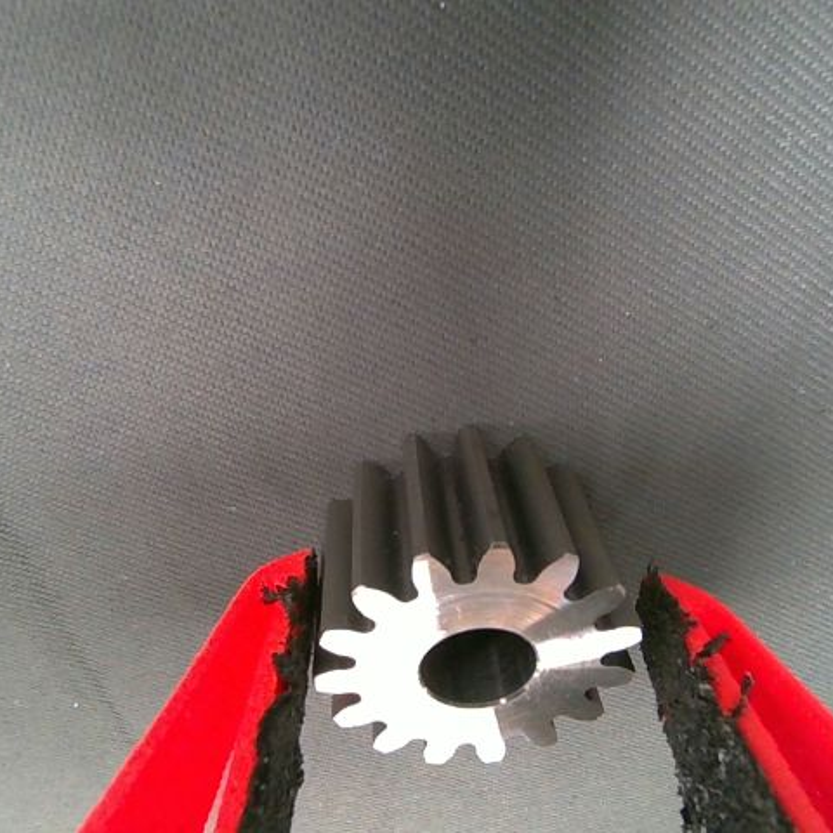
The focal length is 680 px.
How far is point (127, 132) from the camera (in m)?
0.074
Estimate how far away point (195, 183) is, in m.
0.077
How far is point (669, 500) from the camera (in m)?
0.107
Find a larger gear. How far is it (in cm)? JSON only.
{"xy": [478, 620], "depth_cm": 8.0}
